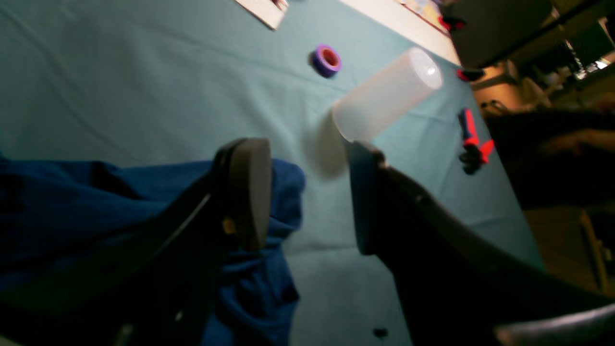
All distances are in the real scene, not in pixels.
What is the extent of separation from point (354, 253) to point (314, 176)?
0.110 m

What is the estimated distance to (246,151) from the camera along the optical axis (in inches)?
3.43

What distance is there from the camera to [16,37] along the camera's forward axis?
8.26 inches

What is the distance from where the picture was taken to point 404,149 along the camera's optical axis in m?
0.478

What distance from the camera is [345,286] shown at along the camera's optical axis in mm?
307

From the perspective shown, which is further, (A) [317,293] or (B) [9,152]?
(A) [317,293]

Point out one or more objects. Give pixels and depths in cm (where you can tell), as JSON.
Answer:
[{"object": "purple tape roll", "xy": [325, 59], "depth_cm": 43.2}, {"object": "shirt", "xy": [120, 202], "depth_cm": 18.0}, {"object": "clear cup", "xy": [385, 94]}]

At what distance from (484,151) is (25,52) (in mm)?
780

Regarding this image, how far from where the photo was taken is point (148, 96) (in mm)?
253

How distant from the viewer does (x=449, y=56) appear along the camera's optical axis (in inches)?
32.53

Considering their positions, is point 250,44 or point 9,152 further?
point 250,44

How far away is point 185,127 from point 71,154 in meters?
0.092

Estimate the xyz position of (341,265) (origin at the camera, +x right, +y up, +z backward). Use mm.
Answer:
(40, -110, -315)

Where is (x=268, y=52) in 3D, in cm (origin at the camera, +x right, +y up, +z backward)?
(-5.6, 16.9, -36.8)

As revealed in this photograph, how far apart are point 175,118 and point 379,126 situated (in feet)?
0.846

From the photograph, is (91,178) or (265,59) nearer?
(91,178)

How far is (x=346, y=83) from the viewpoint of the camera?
44.6 cm

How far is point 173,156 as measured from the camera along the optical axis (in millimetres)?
247
